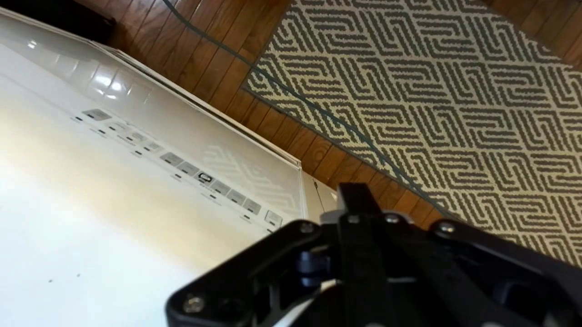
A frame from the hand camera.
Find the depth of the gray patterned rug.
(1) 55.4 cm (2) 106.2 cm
2
